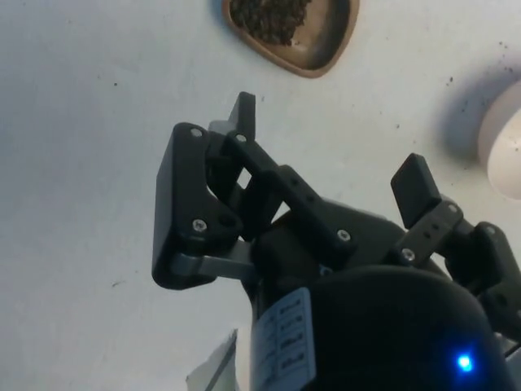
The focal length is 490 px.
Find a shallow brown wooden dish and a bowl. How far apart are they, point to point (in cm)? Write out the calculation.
Shallow brown wooden dish: at (321, 41), depth ≈ 37.4 cm
Bowl: at (500, 132), depth ≈ 40.5 cm
Offset in the image plane ≈ 16.2 cm
Depth offset = 40.5 - 37.4 = 3.1 cm
Distance = sqrt(offset in the image plane^2 + depth offset^2) = sqrt(16.2^2 + 3.1^2) = 16.5 cm
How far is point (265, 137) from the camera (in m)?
0.420
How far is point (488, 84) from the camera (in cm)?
41.0
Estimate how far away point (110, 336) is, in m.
0.565
